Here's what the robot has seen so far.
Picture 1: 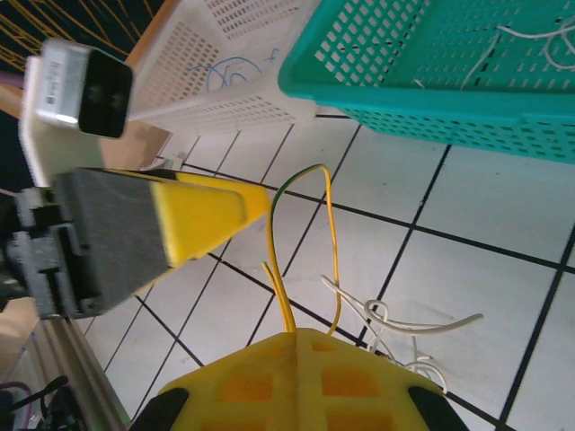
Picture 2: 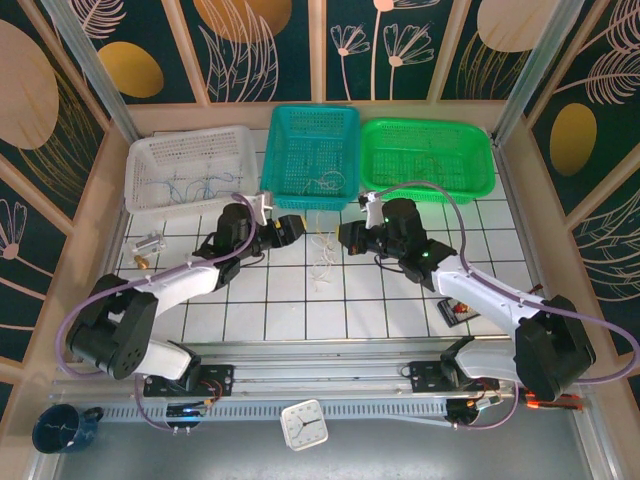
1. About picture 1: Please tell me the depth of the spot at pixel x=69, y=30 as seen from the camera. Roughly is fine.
roughly 58cm
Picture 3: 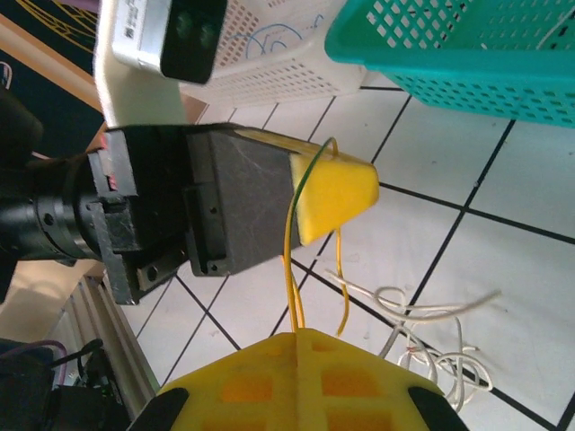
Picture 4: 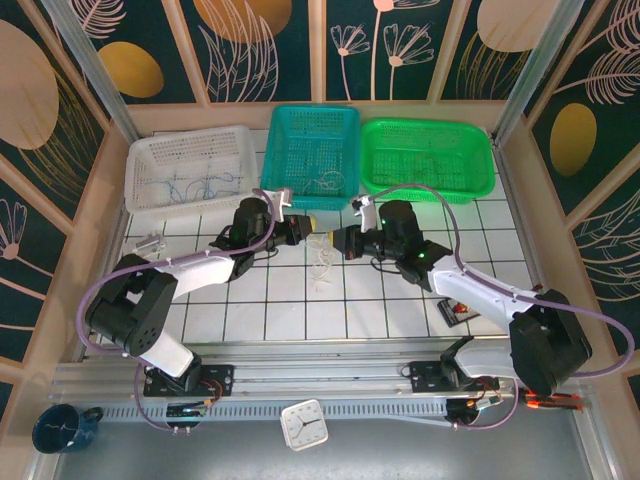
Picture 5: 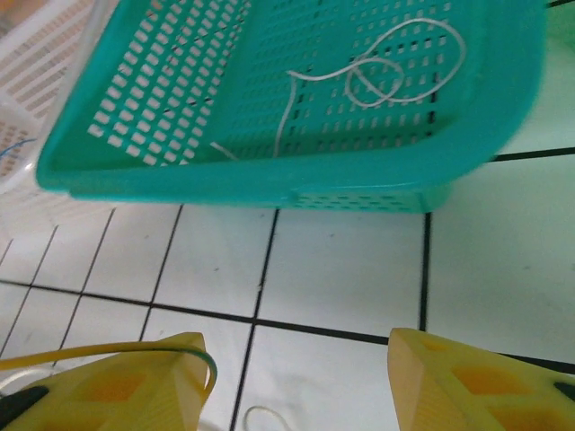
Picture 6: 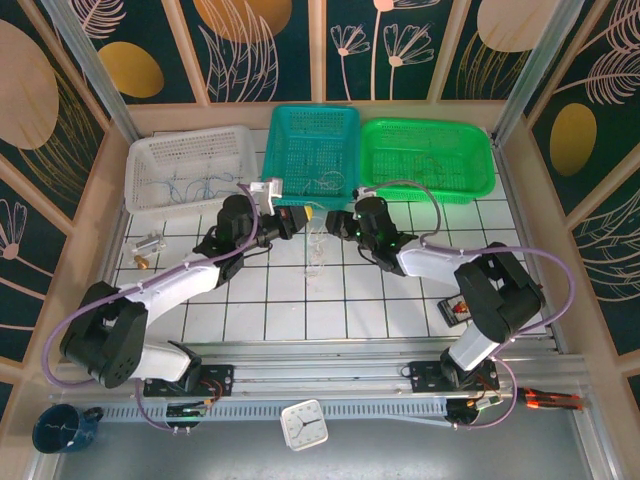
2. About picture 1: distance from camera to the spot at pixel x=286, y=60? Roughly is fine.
roughly 30cm
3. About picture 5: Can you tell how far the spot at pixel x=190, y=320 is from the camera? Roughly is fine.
roughly 25cm
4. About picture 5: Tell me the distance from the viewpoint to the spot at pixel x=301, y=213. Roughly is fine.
roughly 24cm
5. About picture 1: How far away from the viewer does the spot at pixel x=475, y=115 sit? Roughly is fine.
roughly 17cm
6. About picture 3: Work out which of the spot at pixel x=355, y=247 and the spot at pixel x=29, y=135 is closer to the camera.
the spot at pixel x=29, y=135
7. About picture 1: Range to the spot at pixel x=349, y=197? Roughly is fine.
roughly 33cm
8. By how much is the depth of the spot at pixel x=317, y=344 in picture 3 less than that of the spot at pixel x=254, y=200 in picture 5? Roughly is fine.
4cm
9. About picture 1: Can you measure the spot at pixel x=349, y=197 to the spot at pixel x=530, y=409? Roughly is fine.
roughly 20cm
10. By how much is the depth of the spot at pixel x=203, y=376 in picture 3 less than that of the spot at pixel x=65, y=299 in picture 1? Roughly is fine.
8cm
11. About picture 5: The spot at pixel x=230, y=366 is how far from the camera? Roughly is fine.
roughly 22cm
